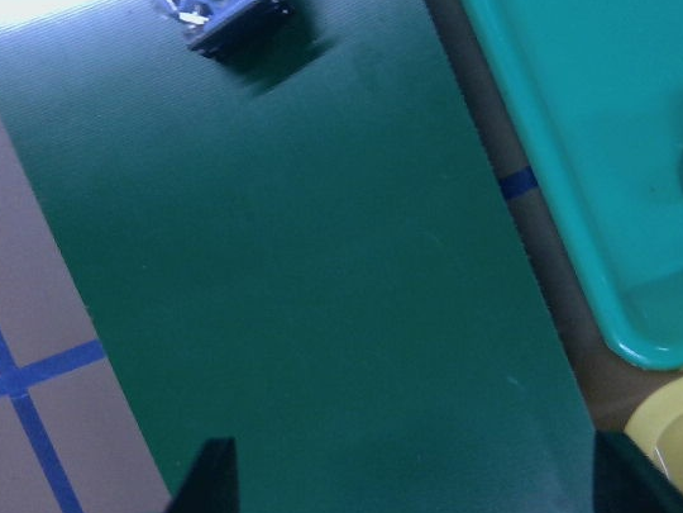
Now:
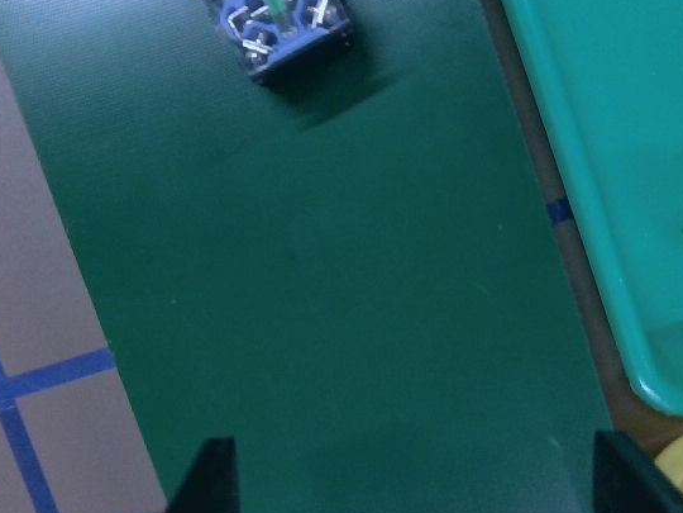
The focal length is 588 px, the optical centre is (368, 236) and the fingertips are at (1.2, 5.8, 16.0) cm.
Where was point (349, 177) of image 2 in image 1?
[299, 140]
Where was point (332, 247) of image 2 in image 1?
[289, 211]
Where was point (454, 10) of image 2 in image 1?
out of view
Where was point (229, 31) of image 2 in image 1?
[166, 5]
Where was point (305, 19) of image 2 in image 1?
out of view
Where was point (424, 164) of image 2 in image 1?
[369, 123]
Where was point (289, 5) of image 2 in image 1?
out of view
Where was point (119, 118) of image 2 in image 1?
[81, 100]
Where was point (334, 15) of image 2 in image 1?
out of view
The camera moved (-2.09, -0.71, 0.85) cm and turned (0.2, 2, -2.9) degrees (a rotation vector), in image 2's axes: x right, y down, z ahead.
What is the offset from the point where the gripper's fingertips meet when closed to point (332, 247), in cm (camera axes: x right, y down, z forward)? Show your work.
Match in image 1: (289, 211)
Lens distortion: small
With the camera's turn undone = (289, 211) rotated by (-0.2, -2, 2.9) degrees = (269, 208)
Parallax in x = 269 − 332 = -63 px
Pixels from centre = 269 − 368 = -99 px
Depth = (focal length × move right − pixels from centre × move ahead) / parallax = (588 × (-2.09) − (-99) × 0.85) / (-63) = (-1228.92 − (-84.15)) / (-63) = -1144.77 / (-63) = 18.2 cm
Right of the camera = (x − centre x) × depth / focal length = (332 − 368) × 18.2 / 588 = -1.1 cm
Down from the camera = (y − centre y) × depth / focal length = (247 − 236) × 18.2 / 588 = 0.3 cm
From the fingertips = (right, down, depth) − fingertips = (-1.1, 0.3, 18.2) − (1.2, 5.8, 16.0) = (-2.3, -5.5, 2.2) cm
Between the fingers? no
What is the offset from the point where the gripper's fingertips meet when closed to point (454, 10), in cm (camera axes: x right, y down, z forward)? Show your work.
Match in image 1: out of view, so can't triangulate
Depth by eye ≈ 18.5 cm
Right of the camera = (x − centre x) × depth / focal length = (454 − 368) × 18.5 / 588 = 2.7 cm
Down from the camera = (y − centre y) × depth / focal length = (10 − 236) × 18.5 / 588 = -7.1 cm
From the fingertips = (right, down, depth) − fingertips = (2.7, -7.1, 18.5) − (1.2, 5.8, 16.0) = (1.5, -12.9, 2.5) cm
Between the fingers? no
